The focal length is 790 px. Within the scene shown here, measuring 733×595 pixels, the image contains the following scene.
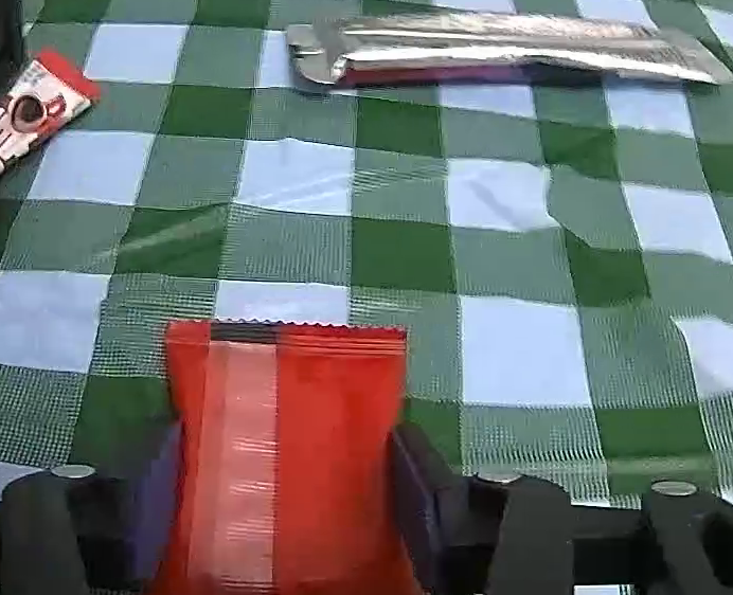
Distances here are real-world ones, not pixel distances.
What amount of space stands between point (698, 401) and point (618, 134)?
0.104 m

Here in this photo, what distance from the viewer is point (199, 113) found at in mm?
238

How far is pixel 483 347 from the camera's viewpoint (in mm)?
192

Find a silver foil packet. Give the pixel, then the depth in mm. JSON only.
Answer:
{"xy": [507, 48], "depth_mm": 263}

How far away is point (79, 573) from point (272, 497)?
0.215ft

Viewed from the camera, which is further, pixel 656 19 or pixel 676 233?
pixel 656 19

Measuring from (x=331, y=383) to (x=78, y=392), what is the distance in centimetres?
6.3

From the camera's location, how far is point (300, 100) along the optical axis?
24.6 centimetres

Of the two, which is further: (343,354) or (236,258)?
(236,258)

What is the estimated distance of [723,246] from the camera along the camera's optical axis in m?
0.223

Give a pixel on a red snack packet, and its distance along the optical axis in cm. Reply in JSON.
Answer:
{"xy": [285, 498], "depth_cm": 13.5}

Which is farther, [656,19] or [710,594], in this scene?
[656,19]

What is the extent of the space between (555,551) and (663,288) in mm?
146

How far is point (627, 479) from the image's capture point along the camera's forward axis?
17.0 cm

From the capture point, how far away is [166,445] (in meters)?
0.120

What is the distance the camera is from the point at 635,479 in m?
0.170

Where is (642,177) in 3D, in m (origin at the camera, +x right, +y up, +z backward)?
(0.088, 0.037, -0.240)

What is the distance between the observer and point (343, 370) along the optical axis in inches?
5.97

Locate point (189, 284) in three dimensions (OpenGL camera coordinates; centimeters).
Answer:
(-4.4, 0.3, -19.5)
